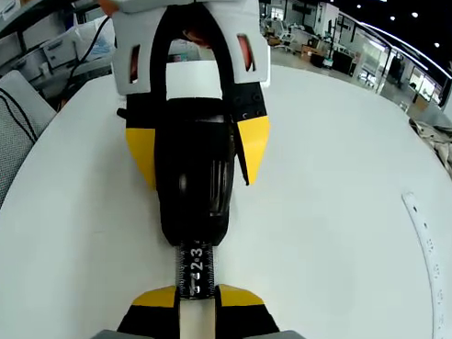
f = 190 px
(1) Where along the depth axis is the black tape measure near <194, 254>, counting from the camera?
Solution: 4.7 inches or so.
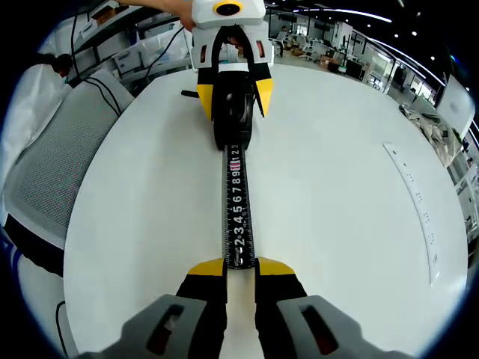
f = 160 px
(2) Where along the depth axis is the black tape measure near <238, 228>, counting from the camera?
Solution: 5.0 inches or so.
